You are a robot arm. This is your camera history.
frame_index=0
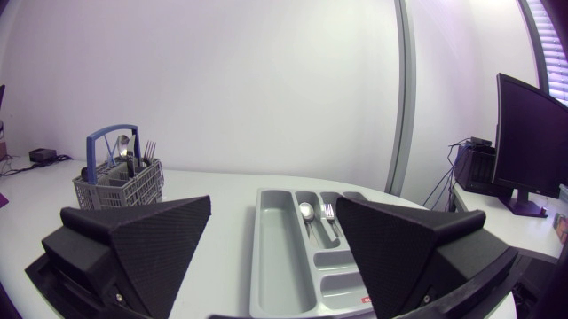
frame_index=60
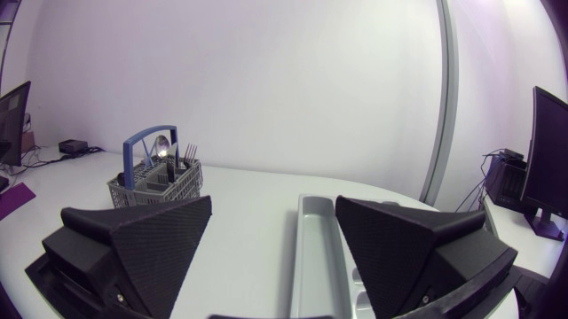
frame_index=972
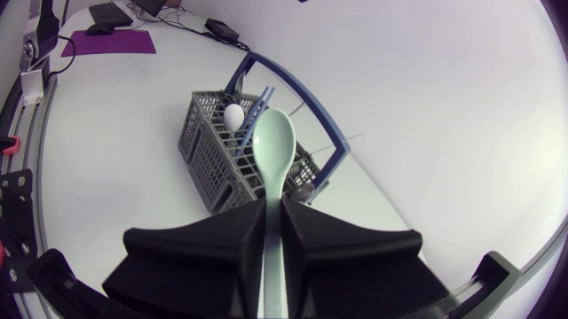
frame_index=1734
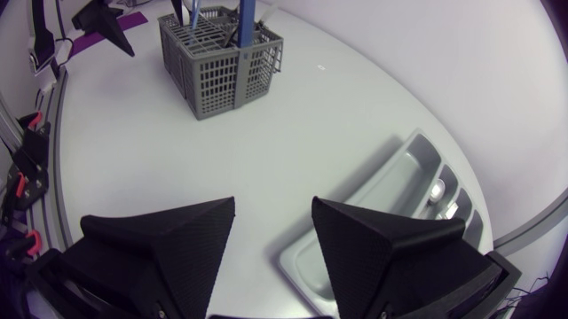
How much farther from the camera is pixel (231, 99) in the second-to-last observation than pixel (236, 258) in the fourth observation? 4.7 in.
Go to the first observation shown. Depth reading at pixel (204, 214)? 3.6 in.
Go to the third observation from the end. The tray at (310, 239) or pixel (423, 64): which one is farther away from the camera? Pixel (423, 64).
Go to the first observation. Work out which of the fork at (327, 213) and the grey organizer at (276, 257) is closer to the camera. The grey organizer.
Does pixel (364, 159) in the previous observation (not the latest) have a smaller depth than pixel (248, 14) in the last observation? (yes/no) No.
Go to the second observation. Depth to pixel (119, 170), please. 24.9 in.
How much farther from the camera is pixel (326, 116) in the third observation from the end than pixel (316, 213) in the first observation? 11.8 in.
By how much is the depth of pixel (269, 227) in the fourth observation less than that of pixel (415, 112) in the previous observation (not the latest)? 13.8 in.
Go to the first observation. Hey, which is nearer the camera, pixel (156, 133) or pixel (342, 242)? Pixel (342, 242).
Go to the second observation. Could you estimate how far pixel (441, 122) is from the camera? 20.8 in.
